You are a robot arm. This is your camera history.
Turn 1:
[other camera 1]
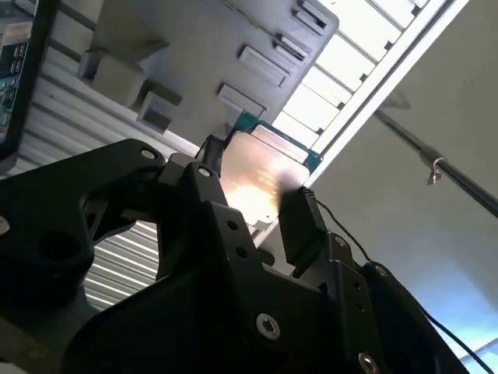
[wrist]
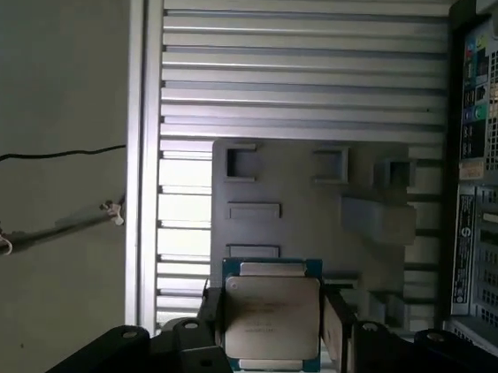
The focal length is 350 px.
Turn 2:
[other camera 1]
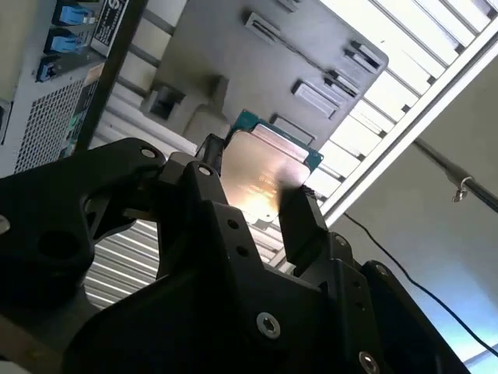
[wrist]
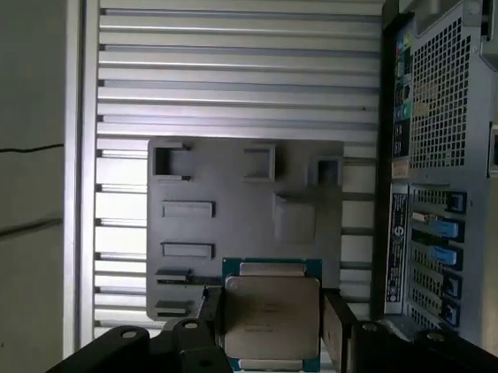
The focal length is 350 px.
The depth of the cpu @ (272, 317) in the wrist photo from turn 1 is 6.2 in.
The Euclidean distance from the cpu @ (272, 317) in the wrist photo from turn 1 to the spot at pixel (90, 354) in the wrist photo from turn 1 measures 3.4 in.
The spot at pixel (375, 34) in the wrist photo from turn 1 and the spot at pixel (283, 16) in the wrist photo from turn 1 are 4.1 in apart.
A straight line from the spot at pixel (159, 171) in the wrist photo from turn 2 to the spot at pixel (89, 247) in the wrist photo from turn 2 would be 5.1 in long.
